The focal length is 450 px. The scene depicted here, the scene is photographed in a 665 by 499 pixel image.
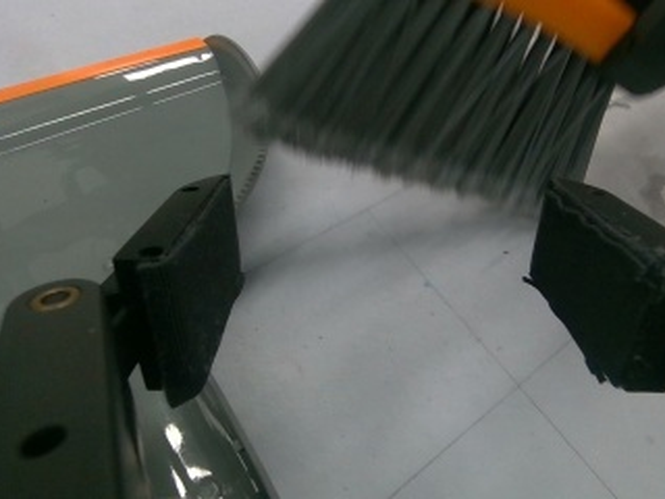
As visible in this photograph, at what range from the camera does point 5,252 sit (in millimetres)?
178

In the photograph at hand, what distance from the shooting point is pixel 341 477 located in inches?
5.57

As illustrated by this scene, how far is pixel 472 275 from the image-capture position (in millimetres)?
183

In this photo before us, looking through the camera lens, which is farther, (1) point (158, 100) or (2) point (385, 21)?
(1) point (158, 100)

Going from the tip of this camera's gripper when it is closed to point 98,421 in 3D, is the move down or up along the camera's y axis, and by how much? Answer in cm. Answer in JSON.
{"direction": "down", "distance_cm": 2.5}

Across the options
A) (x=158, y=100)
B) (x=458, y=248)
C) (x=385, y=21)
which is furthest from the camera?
(x=158, y=100)

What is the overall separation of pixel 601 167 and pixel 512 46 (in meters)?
0.117

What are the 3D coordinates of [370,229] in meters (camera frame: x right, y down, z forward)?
(0.017, -0.008, 0.192)

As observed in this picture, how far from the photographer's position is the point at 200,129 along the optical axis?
0.707ft

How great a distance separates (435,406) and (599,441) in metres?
0.058

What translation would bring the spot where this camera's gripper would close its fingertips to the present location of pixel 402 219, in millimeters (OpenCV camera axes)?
(19, -9, 89)

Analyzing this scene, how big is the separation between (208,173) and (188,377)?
134 mm

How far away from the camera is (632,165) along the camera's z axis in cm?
22.1

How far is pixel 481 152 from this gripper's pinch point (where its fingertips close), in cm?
6.3

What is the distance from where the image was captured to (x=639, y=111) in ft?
0.799

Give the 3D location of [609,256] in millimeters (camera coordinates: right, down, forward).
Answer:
(52, 1, 81)

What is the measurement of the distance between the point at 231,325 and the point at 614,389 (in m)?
0.143

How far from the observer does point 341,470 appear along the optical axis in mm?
143

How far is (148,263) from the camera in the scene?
0.248 feet

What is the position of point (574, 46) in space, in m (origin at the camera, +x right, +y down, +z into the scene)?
(0.078, -0.065, 0.140)

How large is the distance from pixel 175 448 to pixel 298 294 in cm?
6.6

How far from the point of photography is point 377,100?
0.134 metres

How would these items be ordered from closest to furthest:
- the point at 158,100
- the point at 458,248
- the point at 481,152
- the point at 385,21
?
the point at 385,21 < the point at 481,152 < the point at 458,248 < the point at 158,100

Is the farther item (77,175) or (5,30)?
(5,30)

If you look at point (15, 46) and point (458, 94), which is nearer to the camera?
point (458, 94)

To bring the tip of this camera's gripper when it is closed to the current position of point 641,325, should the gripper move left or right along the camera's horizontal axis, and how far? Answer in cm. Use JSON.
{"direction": "right", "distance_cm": 4.3}

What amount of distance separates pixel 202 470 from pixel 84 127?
16.0 cm
